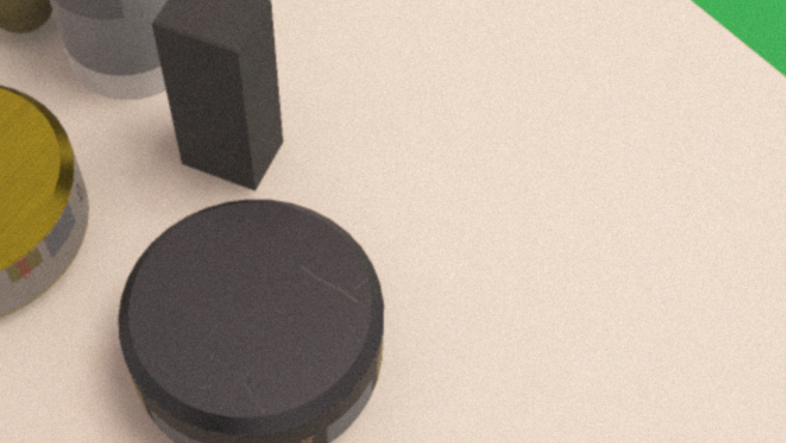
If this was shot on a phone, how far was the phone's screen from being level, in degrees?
32
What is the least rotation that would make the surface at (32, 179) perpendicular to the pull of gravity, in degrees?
0
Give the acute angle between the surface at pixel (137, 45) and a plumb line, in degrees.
0
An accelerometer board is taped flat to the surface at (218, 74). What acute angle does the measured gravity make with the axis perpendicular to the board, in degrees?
90
